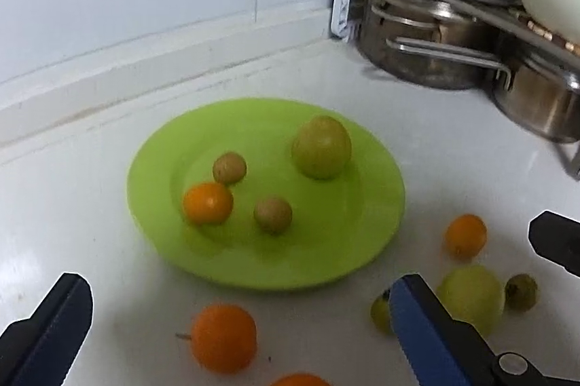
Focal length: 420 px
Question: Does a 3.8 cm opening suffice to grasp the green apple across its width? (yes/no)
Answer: no

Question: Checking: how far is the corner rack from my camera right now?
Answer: Close to 39.9 cm.

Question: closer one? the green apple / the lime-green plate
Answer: That would be the lime-green plate.

